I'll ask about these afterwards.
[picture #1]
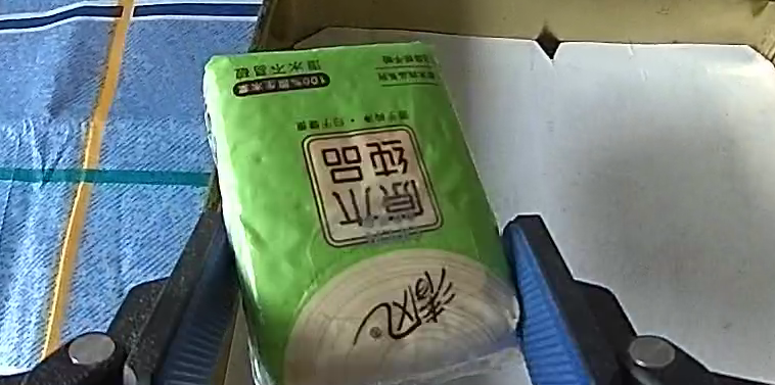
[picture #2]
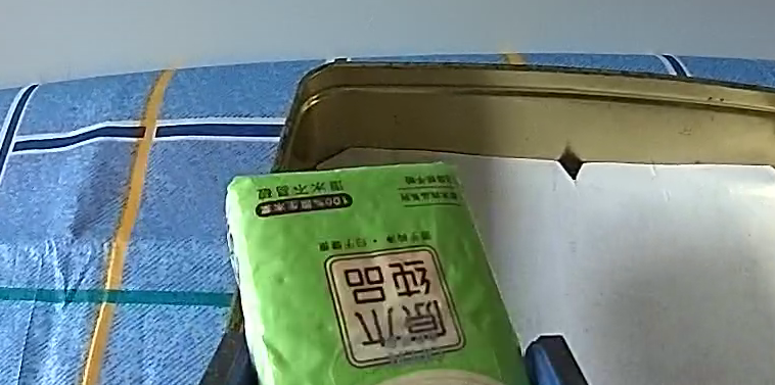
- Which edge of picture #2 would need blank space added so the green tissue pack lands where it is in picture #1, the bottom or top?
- Bottom.
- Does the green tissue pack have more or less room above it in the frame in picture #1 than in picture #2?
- Less.
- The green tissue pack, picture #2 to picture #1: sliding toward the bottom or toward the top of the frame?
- Toward the top.
